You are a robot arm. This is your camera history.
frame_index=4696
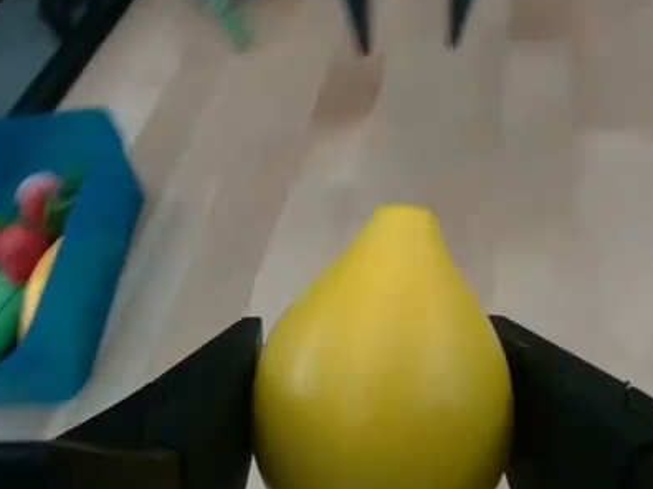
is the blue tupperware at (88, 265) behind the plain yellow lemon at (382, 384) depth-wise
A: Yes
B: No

A

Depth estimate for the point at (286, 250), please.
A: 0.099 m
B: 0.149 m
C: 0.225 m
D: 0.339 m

D

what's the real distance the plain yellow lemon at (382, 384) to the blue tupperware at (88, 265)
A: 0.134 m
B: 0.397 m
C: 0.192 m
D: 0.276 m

D

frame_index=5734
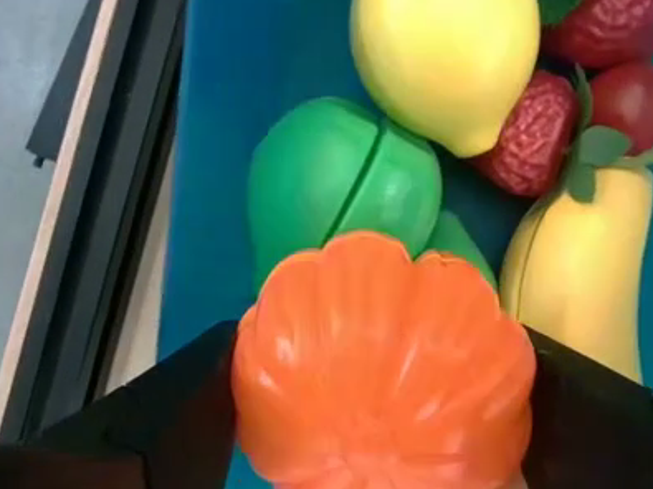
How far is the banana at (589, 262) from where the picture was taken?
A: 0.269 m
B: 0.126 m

B

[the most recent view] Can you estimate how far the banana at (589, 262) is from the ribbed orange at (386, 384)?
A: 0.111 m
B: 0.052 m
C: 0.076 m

C

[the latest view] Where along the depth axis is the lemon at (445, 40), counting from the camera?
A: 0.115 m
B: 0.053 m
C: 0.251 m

A

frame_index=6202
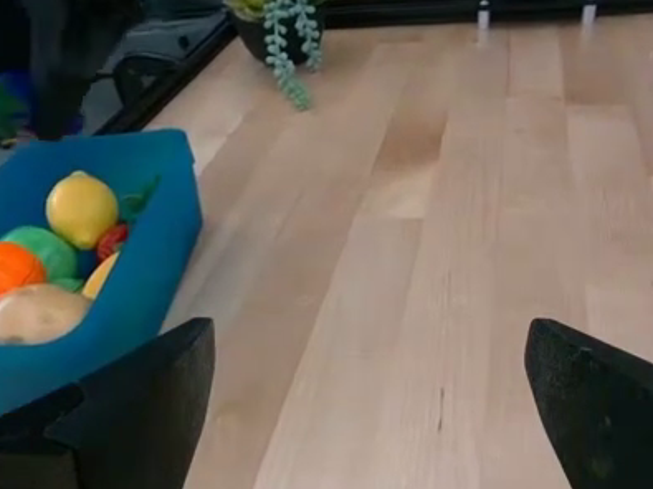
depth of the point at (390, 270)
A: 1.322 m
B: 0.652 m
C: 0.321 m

C

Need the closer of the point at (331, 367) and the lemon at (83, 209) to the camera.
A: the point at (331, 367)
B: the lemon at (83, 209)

A

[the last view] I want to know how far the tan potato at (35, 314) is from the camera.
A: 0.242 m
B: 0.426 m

A

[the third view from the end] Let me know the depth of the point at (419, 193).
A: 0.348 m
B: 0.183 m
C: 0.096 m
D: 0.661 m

A

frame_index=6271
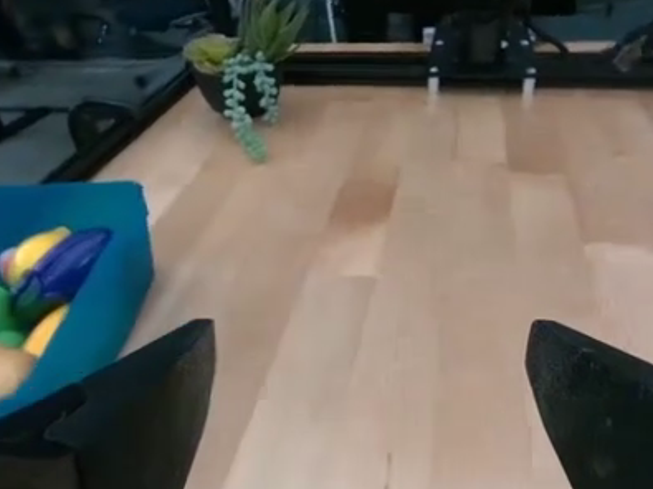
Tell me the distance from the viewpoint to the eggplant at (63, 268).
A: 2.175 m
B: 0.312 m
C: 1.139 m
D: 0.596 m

B

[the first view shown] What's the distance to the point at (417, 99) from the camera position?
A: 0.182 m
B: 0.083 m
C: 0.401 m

C

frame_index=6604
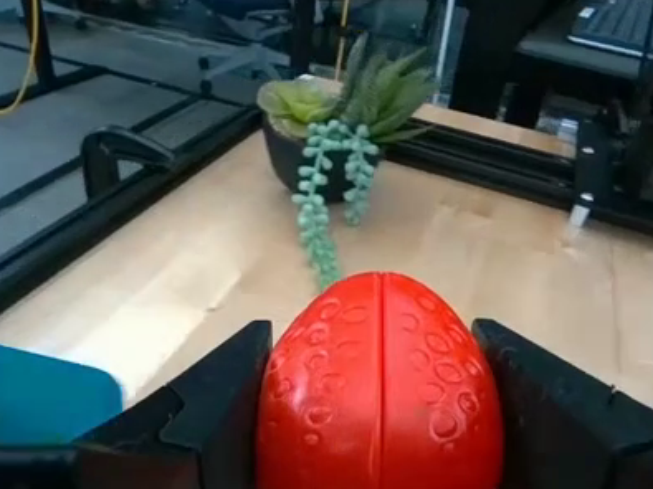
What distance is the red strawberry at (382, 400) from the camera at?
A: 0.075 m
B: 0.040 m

A

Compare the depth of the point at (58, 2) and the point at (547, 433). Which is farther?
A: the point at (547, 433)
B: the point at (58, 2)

B

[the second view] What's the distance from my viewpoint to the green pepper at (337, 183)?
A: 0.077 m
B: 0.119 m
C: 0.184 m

B

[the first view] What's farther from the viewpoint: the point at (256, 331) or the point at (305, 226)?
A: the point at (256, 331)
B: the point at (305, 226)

B

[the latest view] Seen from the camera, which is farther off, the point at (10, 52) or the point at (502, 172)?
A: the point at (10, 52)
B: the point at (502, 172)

A

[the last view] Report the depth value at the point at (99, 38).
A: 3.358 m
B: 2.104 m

A

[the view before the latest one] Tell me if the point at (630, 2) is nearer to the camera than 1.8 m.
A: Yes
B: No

A

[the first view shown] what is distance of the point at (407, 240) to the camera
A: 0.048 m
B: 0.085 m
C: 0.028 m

B

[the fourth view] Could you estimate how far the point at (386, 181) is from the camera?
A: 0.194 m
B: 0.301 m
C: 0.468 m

C

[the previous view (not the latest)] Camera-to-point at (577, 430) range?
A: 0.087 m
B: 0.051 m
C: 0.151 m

A

